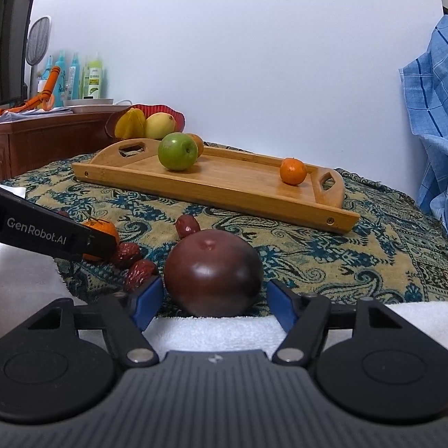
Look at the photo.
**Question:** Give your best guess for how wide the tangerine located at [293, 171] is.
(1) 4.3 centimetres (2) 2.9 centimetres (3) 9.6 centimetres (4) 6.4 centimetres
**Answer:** 1

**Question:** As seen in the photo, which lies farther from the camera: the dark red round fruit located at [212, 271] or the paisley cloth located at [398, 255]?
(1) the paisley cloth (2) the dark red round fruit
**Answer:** 1

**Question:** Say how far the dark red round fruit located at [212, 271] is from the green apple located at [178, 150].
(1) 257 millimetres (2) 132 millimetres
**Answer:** 1

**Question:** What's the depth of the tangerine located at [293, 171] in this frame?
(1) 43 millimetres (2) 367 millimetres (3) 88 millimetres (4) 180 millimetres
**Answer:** 2

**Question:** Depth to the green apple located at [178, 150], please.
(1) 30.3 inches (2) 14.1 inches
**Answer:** 2

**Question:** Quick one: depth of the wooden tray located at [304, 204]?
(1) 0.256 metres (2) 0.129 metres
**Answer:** 1

